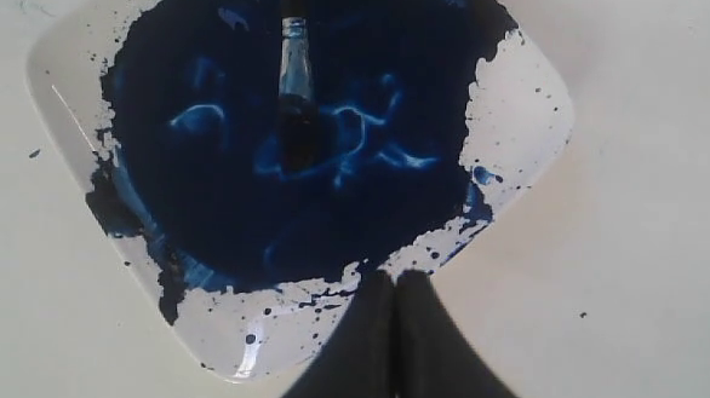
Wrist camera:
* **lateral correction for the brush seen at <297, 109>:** Left.
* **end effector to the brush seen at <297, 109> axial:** 0.221 metres.
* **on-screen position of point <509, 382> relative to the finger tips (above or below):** Below.
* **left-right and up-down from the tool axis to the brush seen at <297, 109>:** 0.052 metres to the left, 0.020 metres down.
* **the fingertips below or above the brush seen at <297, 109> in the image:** Below.
